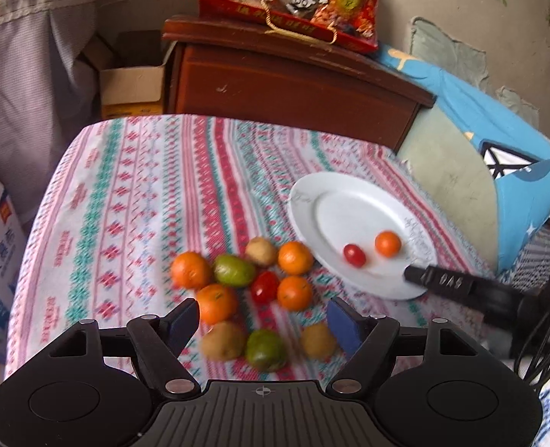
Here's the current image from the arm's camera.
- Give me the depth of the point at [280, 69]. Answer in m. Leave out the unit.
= 0.382
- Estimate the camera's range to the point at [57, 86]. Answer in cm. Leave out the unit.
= 33.1
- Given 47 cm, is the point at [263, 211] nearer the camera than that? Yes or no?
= yes
